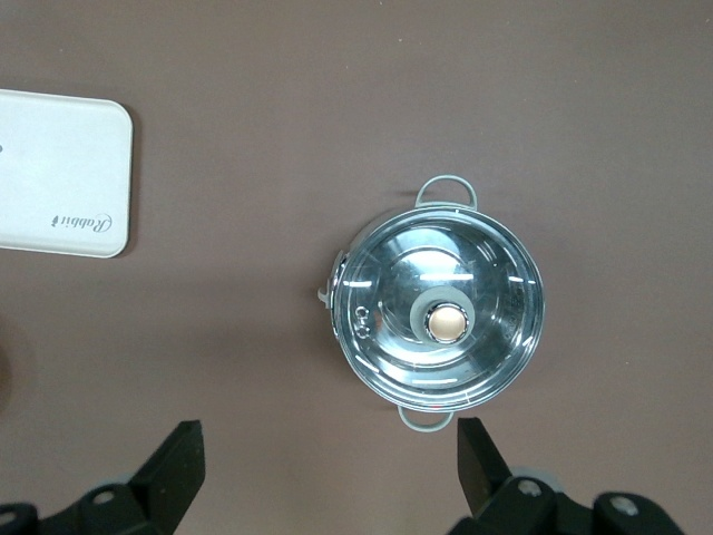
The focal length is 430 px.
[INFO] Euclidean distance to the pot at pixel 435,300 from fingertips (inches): 12.0
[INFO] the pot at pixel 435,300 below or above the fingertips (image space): above
